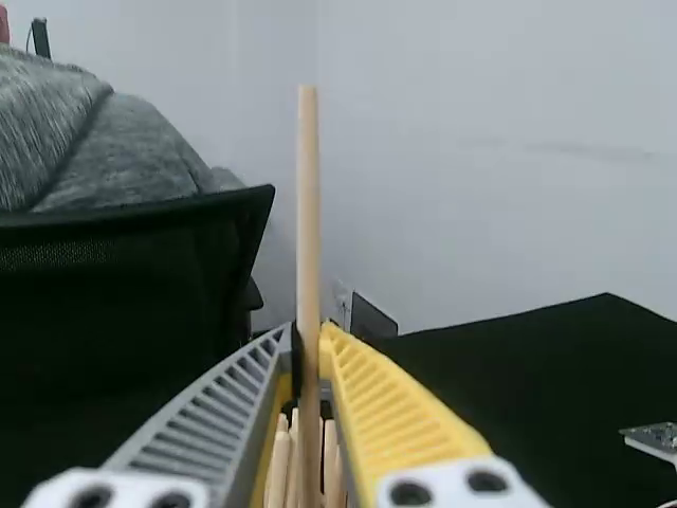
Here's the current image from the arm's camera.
**Question:** Estimate how far from the lens the spot at <435, 445> is.
**Answer:** 0.081 m

**Question:** Where along the depth axis is the spot at <43, 205>, counting from the camera?
**Answer:** 0.524 m

**Question:** please estimate depth for the spot at <257, 165>
**Answer:** 1.686 m

**Question:** From where this photo was taken, how far away is the spot at <461, 180>?
**Answer:** 1.042 m

**Question:** I need to know: is the spot at <531, 419> nearer the camera than the spot at <555, 311> is? (Y/N)
**Answer:** Y

**Question:** Checking: how far is the spot at <653, 48> from the spot at <461, 180>?
**Answer:** 0.434 m

**Question:** Distance, the spot at <531, 419> to the spot at <435, 445>?
**Answer:** 0.416 m

**Question:** Estimate the camera's range to the spot at <653, 48>.
**Answer:** 0.658 m

